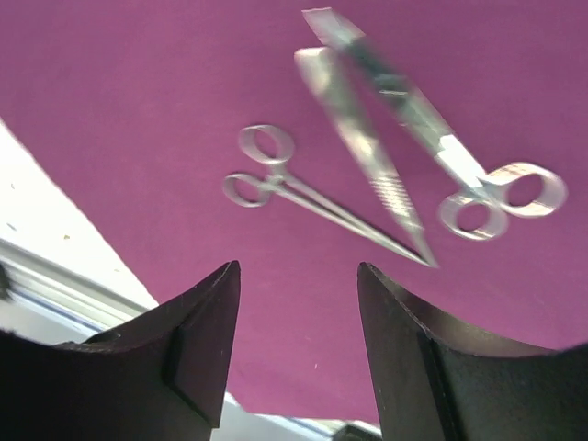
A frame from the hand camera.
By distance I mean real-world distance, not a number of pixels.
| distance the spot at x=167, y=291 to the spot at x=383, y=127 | 24 cm |
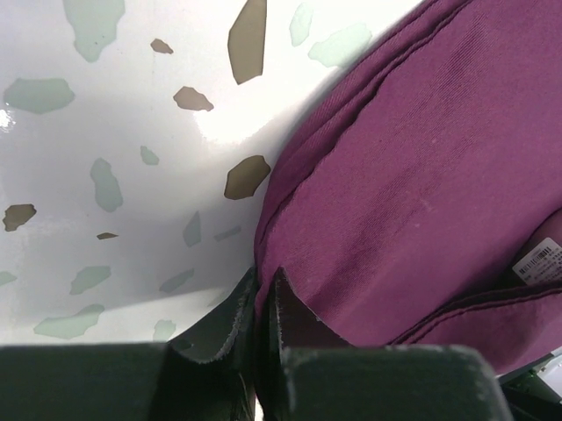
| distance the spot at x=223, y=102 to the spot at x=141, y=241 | 5 cm |
